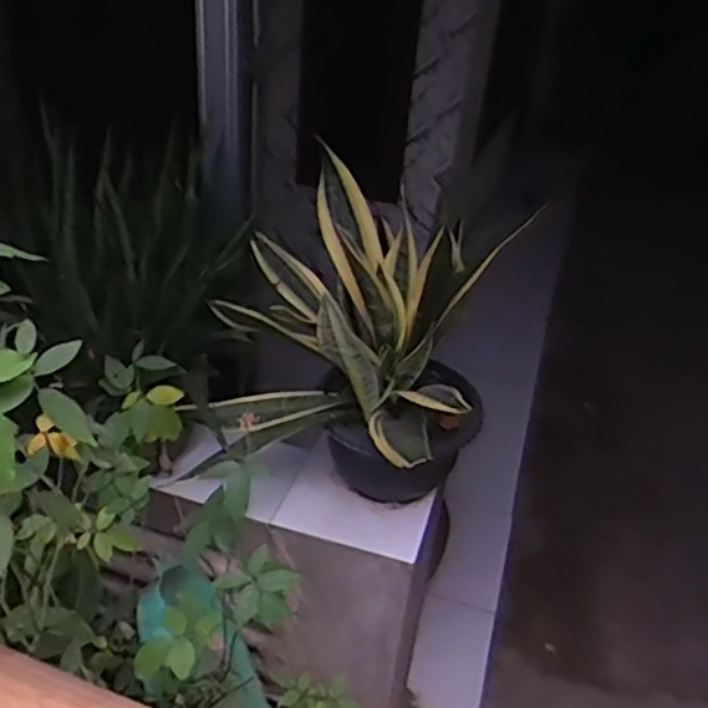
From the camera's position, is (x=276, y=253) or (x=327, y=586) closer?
(x=276, y=253)

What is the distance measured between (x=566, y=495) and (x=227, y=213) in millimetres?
1491

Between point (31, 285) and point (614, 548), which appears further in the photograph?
point (614, 548)

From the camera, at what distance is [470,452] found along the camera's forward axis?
7.674 ft

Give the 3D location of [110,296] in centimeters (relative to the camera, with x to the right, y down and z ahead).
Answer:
(-34.4, -8.1, 106.6)

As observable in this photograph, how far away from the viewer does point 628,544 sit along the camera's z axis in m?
2.30

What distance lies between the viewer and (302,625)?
131.4 cm

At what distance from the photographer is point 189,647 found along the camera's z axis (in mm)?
683

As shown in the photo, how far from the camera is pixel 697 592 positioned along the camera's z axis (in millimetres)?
2205

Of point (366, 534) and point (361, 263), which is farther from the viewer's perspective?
point (366, 534)

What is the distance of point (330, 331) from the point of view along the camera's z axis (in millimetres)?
1046

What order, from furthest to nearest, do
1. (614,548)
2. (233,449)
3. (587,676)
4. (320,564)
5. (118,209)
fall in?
(614,548)
(587,676)
(320,564)
(233,449)
(118,209)

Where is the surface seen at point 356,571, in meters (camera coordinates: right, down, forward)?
(0.004, 0.351, 1.219)

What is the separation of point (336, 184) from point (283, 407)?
0.35 m

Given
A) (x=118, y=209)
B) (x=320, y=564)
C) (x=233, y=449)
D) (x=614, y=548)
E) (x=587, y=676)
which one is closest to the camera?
(x=118, y=209)

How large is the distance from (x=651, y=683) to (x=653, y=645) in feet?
0.36

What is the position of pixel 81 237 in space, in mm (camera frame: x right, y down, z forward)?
(-362, -156, 1005)

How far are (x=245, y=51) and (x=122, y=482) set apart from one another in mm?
740

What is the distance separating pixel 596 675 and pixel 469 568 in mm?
424

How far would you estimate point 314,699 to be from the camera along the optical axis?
878 mm

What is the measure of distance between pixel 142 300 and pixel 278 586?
1.735 ft

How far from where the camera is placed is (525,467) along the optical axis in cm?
237.0

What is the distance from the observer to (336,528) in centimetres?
119.4
